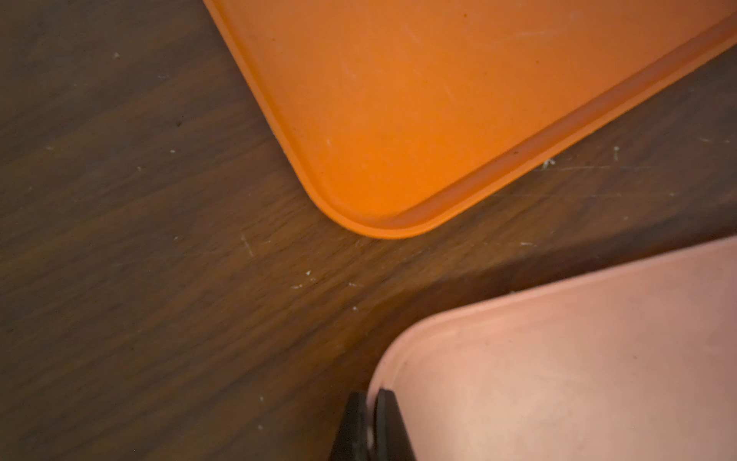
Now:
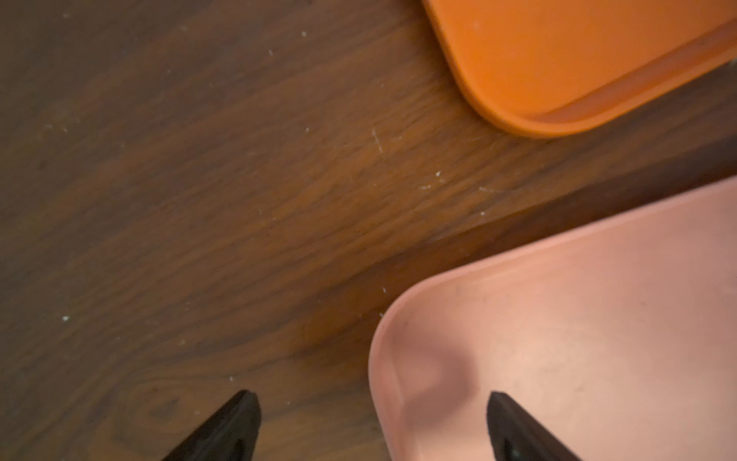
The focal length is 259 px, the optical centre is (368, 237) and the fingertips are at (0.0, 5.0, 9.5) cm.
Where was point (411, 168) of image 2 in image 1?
[282, 269]
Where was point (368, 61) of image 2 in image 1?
[234, 172]
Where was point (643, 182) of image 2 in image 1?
[496, 265]
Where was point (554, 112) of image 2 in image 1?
[405, 213]
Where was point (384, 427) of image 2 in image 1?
out of view
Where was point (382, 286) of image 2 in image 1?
[259, 393]
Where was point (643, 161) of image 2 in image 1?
[493, 246]
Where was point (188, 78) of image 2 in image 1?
[47, 192]
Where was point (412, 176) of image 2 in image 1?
[283, 277]
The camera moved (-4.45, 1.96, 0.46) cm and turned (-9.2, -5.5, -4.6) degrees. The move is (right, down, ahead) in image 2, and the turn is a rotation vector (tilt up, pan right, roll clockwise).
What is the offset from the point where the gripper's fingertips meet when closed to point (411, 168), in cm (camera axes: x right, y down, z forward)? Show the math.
In image 1: (282, 269)
Lens distortion: small
With the camera's turn undone = (282, 269) rotated by (9.2, 5.5, 4.6) degrees = (309, 221)
Disparity in x = 309 − 411 = -102 px
Pixels from centre = 309 − 368 = -59 px
Depth = (focal length × move right − pixels from centre × move ahead) ÷ disparity = (259 × (-4.45) − (-59) × 0.46) ÷ (-102) = (-1152.55 − (-27.14)) ÷ (-102) = -1125.41 ÷ (-102) = 11.0 cm
Right of the camera = (x − centre x) × depth ÷ focal length = (411 − 368) × 11.0 ÷ 259 = 1.8 cm
Down from the camera = (y − centre y) × depth ÷ focal length = (168 − 237) × 11.0 ÷ 259 = -2.9 cm
Offset = (right, down, depth) − fingertips = (1.8, -2.9, 11.0) − (0.0, 5.0, 9.5) = (1.8, -7.9, 1.5) cm
Between the fingers? no
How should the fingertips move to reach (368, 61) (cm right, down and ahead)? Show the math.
In image 1: (234, 172)
Lens distortion: small
With the camera's turn undone = (234, 172) rotated by (9.2, 5.5, 4.6) degrees = (265, 120)
Disparity in x = 265 − 368 = -103 px
Pixels from centre = 265 − 368 = -103 px
Depth = (focal length × move right − pixels from centre × move ahead) ÷ disparity = (259 × (-4.45) − (-103) × 0.46) ÷ (-103) = (-1152.55 − (-47.38)) ÷ (-103) = -1105.17 ÷ (-103) = 10.7 cm
Right of the camera ≈ 0.0 cm
Down from the camera ≈ -6.8 cm
Offset = (right, down, depth) − fingertips = (0.0, -6.8, 10.7) − (0.0, 5.0, 9.5) = (0.0, -11.8, 1.2) cm
Between the fingers? no
